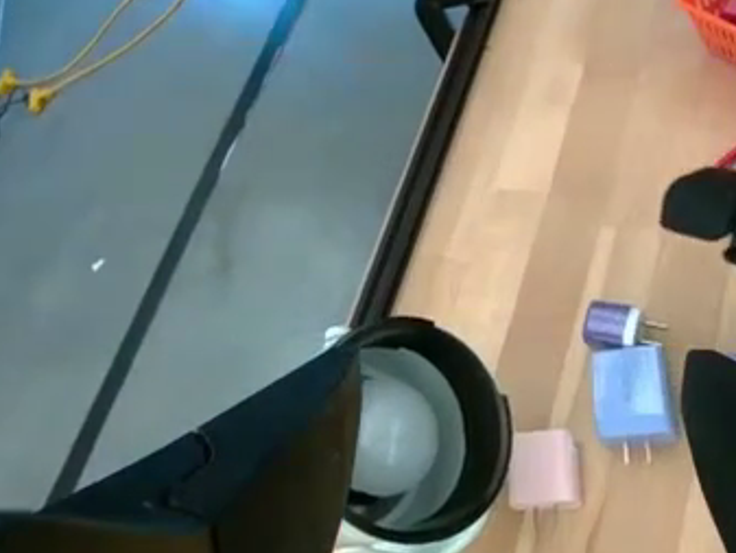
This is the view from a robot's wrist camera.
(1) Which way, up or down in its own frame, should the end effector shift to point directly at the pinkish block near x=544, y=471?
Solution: Down.
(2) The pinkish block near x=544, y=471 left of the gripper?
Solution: Nope.
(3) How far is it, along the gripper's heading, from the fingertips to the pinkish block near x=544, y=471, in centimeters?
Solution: 26.3 cm.
